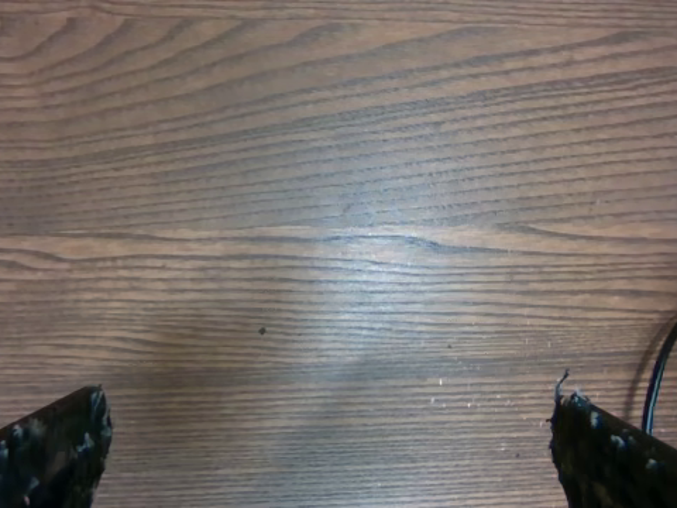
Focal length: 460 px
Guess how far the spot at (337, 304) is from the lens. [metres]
Roughly 0.244 m from the viewpoint.
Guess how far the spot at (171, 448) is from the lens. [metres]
Roughly 0.229 m from the viewpoint.
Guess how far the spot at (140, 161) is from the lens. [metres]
Roughly 0.244 m from the viewpoint.
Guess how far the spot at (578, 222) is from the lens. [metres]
Roughly 0.262 m from the viewpoint.
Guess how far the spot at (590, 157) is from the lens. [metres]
Roughly 0.268 m from the viewpoint.
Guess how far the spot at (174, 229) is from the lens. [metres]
Roughly 0.241 m from the viewpoint.
